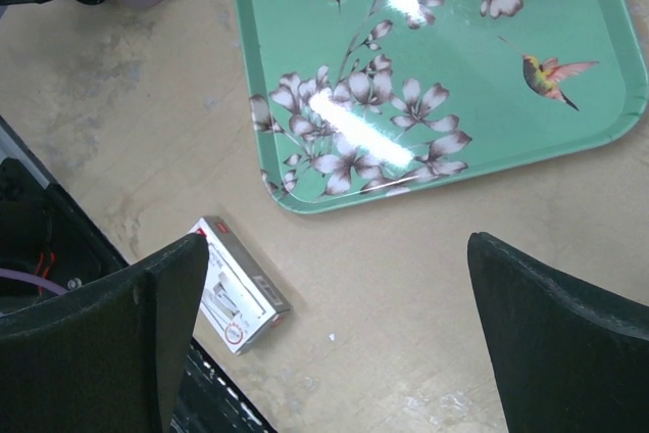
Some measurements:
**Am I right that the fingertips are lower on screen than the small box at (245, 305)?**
No.

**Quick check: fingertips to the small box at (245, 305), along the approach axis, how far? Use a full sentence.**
The approach-axis offset between the TCP and the small box is 7.6 cm.

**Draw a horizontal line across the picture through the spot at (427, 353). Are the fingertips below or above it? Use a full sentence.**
The fingertips appear above the spot at (427, 353) in the picture.

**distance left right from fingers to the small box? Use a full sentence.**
Measured sideways from the fingers, the position of the small box is 7.8 cm left.

